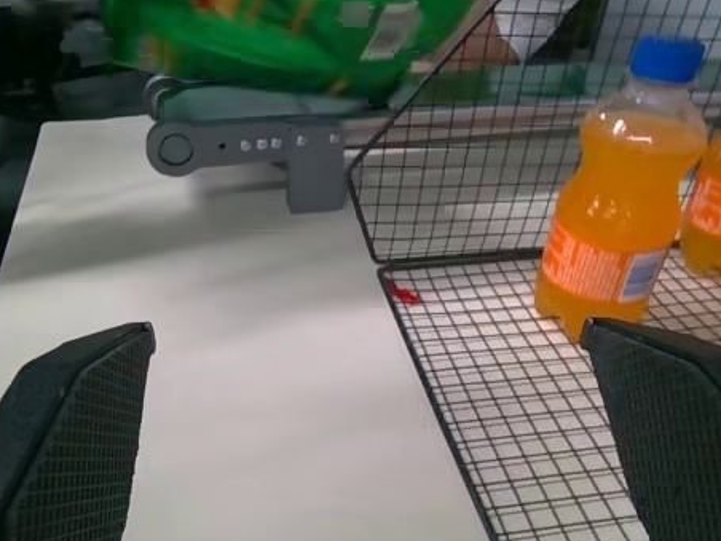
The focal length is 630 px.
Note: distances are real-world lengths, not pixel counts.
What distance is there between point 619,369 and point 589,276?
10.18 inches

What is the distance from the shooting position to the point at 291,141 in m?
0.442

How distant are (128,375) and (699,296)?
0.410m

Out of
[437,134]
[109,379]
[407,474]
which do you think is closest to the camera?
[109,379]

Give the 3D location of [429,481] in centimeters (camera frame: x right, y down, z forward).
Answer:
(3.1, 9.3, 27.8)

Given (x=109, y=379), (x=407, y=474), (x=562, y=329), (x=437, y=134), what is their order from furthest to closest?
(x=437, y=134), (x=562, y=329), (x=407, y=474), (x=109, y=379)

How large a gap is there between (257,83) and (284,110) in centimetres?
3.2

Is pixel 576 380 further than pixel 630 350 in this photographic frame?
Yes

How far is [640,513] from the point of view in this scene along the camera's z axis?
0.087 m

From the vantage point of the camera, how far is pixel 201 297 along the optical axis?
381mm

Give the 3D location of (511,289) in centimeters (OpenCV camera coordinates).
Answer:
(9.5, 1.2, 40.9)

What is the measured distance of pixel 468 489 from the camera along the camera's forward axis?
0.276 m

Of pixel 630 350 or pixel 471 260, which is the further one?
pixel 471 260

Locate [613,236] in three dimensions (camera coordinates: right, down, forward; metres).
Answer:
(0.125, -0.016, 0.325)

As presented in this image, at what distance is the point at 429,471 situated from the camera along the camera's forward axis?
0.283m

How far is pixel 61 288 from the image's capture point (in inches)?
15.01

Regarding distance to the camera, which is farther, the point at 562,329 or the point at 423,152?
the point at 423,152

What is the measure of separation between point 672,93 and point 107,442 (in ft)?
0.981

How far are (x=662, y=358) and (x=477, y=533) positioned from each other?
199 millimetres

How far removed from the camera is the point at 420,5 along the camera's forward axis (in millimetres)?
431

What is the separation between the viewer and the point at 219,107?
44.1 centimetres

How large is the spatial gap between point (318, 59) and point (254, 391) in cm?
24.3

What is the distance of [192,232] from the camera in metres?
0.445
